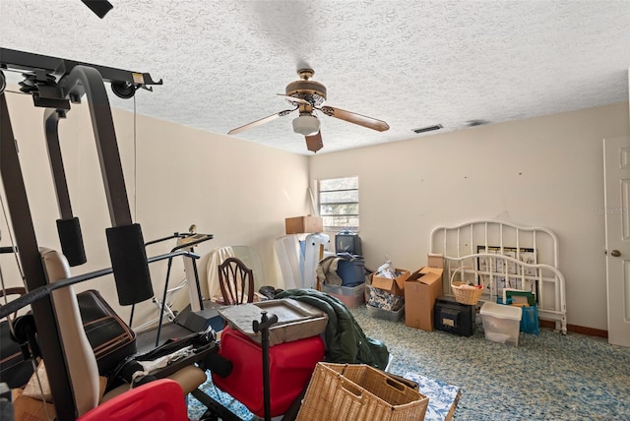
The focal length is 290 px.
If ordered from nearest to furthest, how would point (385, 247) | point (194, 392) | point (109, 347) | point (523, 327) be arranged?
point (109, 347) → point (194, 392) → point (523, 327) → point (385, 247)

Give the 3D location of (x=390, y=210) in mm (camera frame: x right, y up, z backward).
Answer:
(1142, -7, -4352)

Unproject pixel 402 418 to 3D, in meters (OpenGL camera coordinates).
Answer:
(0.40, -0.95, -1.30)

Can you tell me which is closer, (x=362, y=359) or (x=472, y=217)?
(x=362, y=359)

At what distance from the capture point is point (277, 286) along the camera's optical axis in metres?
4.49

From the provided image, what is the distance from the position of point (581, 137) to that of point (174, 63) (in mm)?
3927

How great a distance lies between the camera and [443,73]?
2.18m

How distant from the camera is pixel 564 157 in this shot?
3115mm

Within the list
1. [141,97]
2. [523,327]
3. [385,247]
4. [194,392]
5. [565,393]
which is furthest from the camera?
[385,247]

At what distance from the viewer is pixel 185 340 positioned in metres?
1.65

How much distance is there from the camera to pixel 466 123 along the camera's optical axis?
3.44 meters

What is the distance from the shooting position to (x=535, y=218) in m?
3.28

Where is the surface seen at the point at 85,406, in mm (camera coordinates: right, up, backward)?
(-766, -655, -957)

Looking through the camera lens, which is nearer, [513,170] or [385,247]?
[513,170]

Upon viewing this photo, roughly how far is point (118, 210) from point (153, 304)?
2.73 meters

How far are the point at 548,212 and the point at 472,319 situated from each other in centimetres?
147

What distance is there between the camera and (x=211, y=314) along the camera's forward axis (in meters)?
2.62

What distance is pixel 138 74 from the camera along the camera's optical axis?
1.24 m

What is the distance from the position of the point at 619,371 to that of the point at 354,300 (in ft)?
8.56

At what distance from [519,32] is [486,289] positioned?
2.88 metres

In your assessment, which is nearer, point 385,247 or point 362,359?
point 362,359

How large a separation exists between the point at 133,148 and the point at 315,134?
2002mm

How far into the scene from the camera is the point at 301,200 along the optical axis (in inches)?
201
